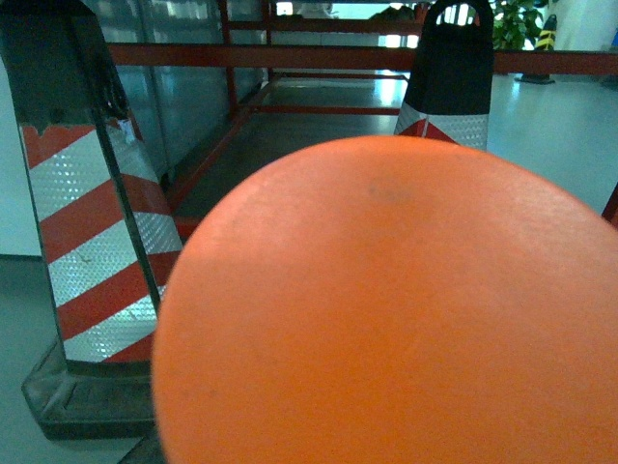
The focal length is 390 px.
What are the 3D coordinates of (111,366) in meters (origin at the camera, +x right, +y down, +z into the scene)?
(-0.354, 0.220, 0.667)

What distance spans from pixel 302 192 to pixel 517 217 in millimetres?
44

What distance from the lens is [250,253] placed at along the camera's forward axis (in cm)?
7.7

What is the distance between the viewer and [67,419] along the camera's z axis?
64.9cm

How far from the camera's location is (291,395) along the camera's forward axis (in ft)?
0.207

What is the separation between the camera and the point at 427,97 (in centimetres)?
55.3

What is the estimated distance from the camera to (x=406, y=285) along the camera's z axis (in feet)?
0.229

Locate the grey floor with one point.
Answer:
[550, 127]

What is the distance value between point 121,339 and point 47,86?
39.9 cm

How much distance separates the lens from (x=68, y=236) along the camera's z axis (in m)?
0.570

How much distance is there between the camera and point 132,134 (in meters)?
0.604

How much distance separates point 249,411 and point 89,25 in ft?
1.992

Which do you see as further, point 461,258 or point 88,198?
point 88,198

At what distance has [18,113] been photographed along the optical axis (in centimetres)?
49.9

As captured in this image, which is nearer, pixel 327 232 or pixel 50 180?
pixel 327 232

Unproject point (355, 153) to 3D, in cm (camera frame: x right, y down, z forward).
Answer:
(0.9, -2.0, 9.0)

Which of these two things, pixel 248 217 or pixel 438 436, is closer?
pixel 438 436
